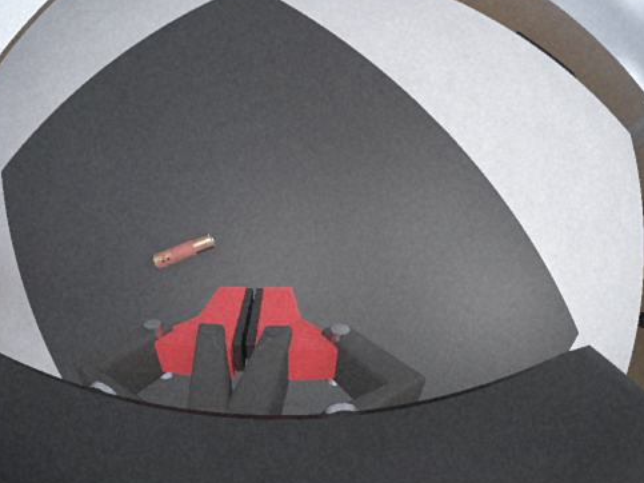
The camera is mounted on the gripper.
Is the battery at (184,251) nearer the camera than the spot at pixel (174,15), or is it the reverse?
battery at (184,251)
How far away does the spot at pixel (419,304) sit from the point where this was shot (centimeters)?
18.8
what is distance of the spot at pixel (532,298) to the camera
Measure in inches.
7.7
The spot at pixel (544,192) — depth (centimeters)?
21.6
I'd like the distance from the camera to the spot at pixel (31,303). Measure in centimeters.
15.7
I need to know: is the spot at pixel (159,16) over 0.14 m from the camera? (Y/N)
Y.
